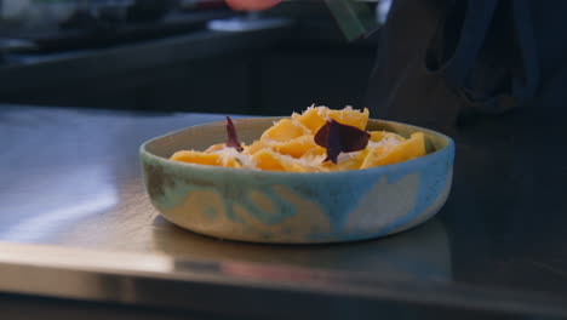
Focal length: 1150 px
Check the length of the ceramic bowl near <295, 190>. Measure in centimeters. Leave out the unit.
18.7
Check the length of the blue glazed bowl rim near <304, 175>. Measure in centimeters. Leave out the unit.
20.2
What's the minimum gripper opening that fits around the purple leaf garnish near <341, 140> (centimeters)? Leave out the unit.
3.5
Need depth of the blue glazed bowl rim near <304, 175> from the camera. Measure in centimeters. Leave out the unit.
69.8
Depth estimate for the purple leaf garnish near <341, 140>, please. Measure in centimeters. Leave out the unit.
75.0
